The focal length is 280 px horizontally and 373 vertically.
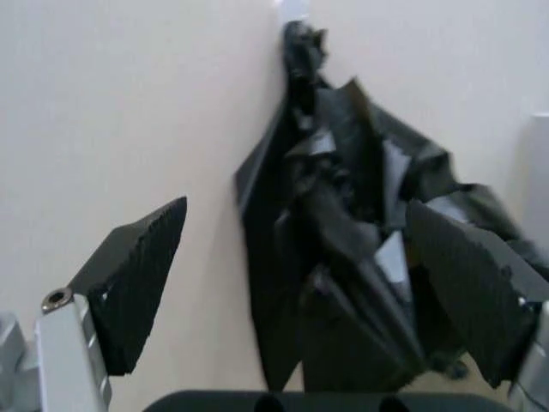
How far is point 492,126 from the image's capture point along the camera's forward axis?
2.134 feet

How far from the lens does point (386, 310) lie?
0.798 ft

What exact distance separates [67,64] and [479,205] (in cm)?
47.1

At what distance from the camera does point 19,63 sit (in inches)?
11.91

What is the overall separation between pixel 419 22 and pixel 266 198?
1.297 feet

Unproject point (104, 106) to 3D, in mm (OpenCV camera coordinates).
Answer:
(-212, -94, 341)

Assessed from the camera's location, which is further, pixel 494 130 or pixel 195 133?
pixel 494 130

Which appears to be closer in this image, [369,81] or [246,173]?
[246,173]

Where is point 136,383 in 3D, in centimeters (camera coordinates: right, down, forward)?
(-21.4, 20.2, 42.4)

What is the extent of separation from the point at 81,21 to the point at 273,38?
0.790 feet

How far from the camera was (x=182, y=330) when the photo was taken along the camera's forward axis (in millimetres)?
439

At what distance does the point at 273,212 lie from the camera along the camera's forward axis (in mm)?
377

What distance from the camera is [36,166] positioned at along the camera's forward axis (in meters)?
0.325

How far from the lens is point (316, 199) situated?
296 millimetres

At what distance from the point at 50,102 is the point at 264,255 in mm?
293

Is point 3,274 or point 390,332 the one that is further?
point 3,274

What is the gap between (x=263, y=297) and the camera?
16.11 inches

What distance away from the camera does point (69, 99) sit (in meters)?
0.326

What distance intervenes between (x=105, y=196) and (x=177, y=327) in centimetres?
18.1

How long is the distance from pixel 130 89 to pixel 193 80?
0.079 meters

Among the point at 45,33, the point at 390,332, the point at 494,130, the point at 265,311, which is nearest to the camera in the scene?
the point at 390,332

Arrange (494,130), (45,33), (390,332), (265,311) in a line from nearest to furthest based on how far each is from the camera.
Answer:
(390,332)
(45,33)
(265,311)
(494,130)

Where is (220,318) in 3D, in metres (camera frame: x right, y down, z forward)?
(-0.092, 0.137, 0.461)
